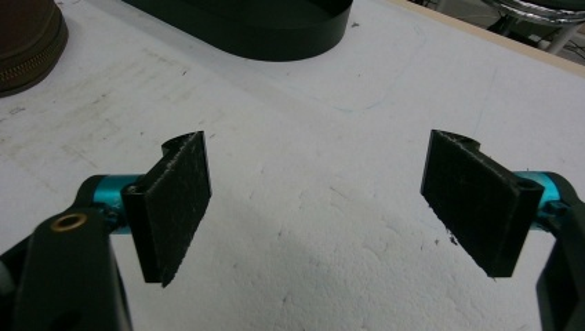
estimated depth of point [243, 217]:
0.163 meters
estimated depth of point [393, 157]:
0.199 meters
estimated depth of point [323, 57]:
0.264 meters
estimated depth of point [218, 251]:
0.150 meters
